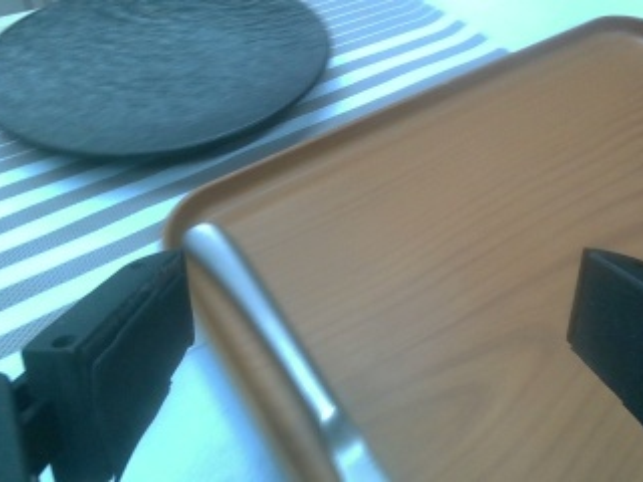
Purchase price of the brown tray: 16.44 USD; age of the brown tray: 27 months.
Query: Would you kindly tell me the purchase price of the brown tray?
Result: 16.44 USD
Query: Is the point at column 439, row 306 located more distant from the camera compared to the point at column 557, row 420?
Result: yes
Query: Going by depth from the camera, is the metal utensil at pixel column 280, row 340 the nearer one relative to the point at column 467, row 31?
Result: yes
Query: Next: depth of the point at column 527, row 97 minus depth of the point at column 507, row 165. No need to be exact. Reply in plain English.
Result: The range offset of the point at column 527, row 97 beyond the point at column 507, row 165 is 4cm.
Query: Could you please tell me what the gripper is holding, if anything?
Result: Nothing; it's open and empty.
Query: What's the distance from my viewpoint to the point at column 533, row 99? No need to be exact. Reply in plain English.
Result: The point at column 533, row 99 lies at roughly 27cm from the camera.
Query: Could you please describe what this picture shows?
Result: A slightly blurry close-up shows a brown wood-grain tray with a silver metal utensil lying along its edge, next to a round dark plate-like object on a grey and white striped surface, with two dark gripper fingers at the sides.
